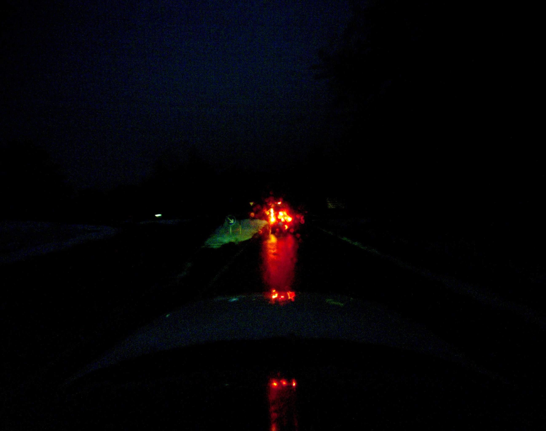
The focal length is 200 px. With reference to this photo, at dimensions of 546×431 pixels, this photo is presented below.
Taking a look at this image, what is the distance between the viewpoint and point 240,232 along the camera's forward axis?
12919 mm

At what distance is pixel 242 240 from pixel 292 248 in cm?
377

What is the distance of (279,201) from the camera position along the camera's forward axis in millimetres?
28269

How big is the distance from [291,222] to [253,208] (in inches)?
717

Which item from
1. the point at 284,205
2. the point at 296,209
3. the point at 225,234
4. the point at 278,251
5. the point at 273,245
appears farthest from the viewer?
the point at 296,209

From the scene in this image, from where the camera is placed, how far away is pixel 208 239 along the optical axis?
11.4 metres

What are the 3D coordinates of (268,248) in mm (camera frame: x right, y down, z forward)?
(-381, 1438, 8805)

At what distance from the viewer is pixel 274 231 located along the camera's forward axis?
1591 centimetres

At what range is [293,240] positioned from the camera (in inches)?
428

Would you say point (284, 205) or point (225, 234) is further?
point (284, 205)

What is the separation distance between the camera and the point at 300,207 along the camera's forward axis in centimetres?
7046

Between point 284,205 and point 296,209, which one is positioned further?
point 296,209

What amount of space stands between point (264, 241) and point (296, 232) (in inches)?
209

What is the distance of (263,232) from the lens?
1569cm

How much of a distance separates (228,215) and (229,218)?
184mm

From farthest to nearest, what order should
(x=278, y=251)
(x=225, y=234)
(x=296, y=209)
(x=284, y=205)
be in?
1. (x=296, y=209)
2. (x=284, y=205)
3. (x=225, y=234)
4. (x=278, y=251)

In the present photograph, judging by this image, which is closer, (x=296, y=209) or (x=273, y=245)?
(x=273, y=245)

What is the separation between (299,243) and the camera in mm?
10016

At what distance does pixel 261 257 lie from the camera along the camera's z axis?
22.9ft

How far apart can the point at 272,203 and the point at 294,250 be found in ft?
67.1

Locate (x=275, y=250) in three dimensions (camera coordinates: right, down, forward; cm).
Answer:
(-5, 144, 820)

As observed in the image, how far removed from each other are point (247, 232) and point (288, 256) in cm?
664

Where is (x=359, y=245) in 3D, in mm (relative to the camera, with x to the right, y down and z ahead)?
(3759, 1386, 9262)
